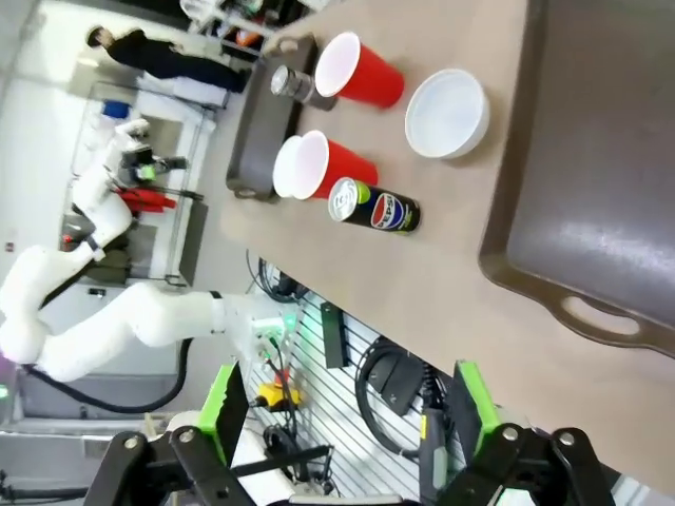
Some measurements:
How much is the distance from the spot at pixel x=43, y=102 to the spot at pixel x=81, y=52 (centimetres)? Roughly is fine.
Roughly 58 centimetres.

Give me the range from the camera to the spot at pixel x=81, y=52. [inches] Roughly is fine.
Roughly 100 inches.

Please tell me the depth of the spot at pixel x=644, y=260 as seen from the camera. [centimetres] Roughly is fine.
Roughly 27 centimetres.

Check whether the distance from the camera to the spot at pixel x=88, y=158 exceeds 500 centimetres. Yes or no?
No.

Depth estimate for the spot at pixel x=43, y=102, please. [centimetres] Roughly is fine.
Roughly 253 centimetres.

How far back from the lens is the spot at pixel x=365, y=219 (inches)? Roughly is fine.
Roughly 17 inches.

